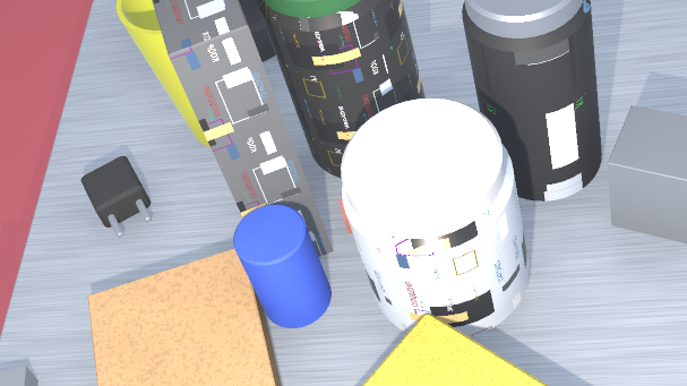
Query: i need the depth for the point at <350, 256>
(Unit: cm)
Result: 68.8
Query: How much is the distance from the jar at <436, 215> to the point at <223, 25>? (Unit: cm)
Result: 13.3
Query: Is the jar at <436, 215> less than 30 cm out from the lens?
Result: no
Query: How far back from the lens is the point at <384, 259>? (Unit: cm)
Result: 58.8
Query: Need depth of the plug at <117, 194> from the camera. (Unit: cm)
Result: 72.6
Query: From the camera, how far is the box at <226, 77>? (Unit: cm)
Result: 57.0
